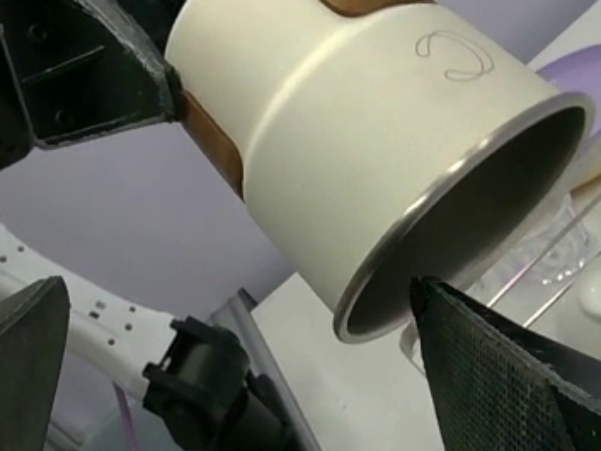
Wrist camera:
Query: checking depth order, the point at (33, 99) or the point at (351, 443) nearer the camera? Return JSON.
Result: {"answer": "point at (33, 99)"}
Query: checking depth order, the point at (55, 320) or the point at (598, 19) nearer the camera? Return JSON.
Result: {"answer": "point at (55, 320)"}
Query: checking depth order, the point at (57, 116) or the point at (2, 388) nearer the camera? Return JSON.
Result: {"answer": "point at (2, 388)"}
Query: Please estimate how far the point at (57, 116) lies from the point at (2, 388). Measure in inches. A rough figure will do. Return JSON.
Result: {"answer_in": 5}
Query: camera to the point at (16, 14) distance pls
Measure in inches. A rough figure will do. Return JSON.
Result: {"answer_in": 8}
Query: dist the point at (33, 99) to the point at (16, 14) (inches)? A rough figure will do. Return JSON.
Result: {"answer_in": 1}
